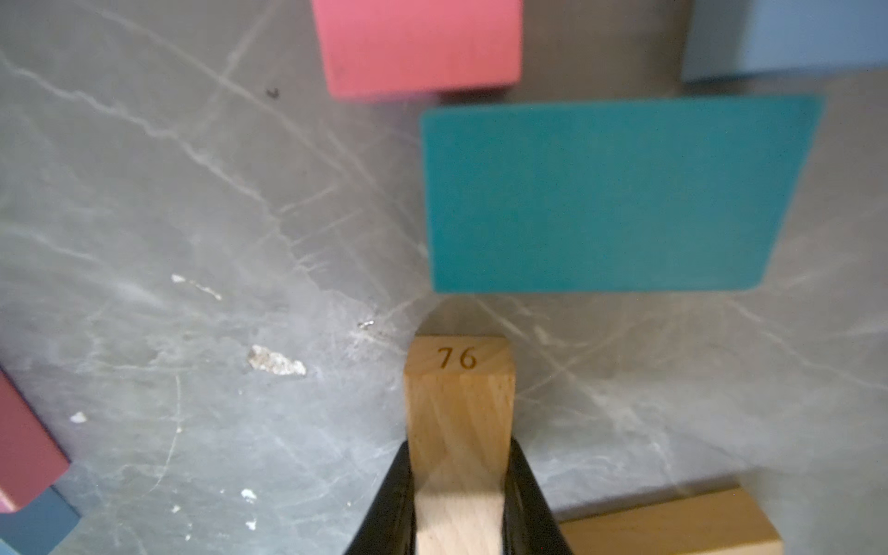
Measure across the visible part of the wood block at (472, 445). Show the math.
Physical size: about 2.3 cm
Endpoints: (408, 445), (509, 445)
Size in the image = 509 - 408 = 101 px
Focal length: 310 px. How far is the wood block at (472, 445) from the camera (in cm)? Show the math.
Distance = focal length * physical size / size in the image = 310 * 2.3 / 101 = 7.1 cm
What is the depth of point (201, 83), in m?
0.058
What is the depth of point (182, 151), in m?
0.062
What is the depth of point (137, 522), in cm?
11.1
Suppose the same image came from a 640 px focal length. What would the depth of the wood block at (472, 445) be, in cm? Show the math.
Distance = focal length * physical size / size in the image = 640 * 2.3 / 101 = 14.6 cm
